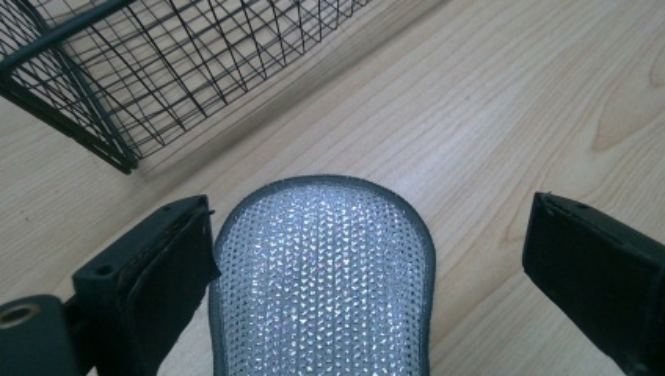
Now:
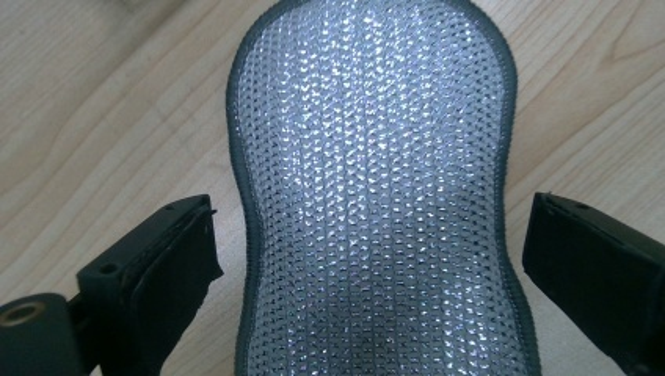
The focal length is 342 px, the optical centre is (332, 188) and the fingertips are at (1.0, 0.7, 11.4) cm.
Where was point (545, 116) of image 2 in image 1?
[461, 283]
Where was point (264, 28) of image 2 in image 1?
[246, 208]
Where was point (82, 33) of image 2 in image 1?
[105, 195]
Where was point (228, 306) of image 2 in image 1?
out of view
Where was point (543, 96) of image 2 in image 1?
[459, 266]
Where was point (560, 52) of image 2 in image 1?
[469, 233]
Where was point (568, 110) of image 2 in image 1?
[479, 278]
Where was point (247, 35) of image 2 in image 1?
[233, 211]
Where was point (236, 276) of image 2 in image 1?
out of view
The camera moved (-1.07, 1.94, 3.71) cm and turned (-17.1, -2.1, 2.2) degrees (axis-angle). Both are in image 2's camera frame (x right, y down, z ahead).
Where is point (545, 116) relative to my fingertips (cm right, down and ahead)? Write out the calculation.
Match in image 1: (461, 283)
Lens distortion: small
With the camera's turn undone = (461, 283) rotated by (17.1, 2.1, -2.2) degrees = (472, 174)
Parallax in x = 472 - 545 = -73 px
Pixels from centre = 472 - 332 = 140 px
Depth = (focal length * move right - pixels from centre * move ahead) / parallax = (342 * (-1.07) - 140 * 3.71) / (-73) = (-365.94 - 519.4) / (-73) = -885.34 / (-73) = 12.1 cm
Right of the camera = (x - centre x) * depth / focal length = (545 - 332) * 12.1 / 342 = 7.5 cm
Down from the camera = (y - centre y) * depth / focal length = (116 - 188) * 12.1 / 342 = -2.5 cm
Offset = (right, down, depth) - fingertips = (7.5, -2.5, 12.1) - (1.0, 0.7, 11.4) = (6.5, -3.2, 0.7) cm
Would closing now pinch that exact spot? no
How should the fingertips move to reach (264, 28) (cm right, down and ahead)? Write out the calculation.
Match in image 1: (246, 208)
Lens distortion: small
With the camera's turn undone = (246, 208) rotated by (17.1, 2.1, -2.2) degrees = (256, 108)
Parallax in y = 108 - 28 = 80 px
Pixels from centre = 108 - 188 = -80 px
Depth = (focal length * move down - pixels from centre * move ahead) / parallax = (342 * 1.94 - (-80) * 3.71) / 80 = (663.48 - (-296.8)) / 80 = 960.28 / 80 = 12.0 cm
Right of the camera = (x - centre x) * depth / focal length = (264 - 332) * 12.0 / 342 = -2.4 cm
Down from the camera = (y - centre y) * depth / focal length = (28 - 188) * 12.0 / 342 = -5.6 cm
Offset = (right, down, depth) - fingertips = (-2.4, -5.6, 12.0) - (1.0, 0.7, 11.4) = (-3.4, -6.3, 0.6) cm
Would closing now pinch that exact spot? no
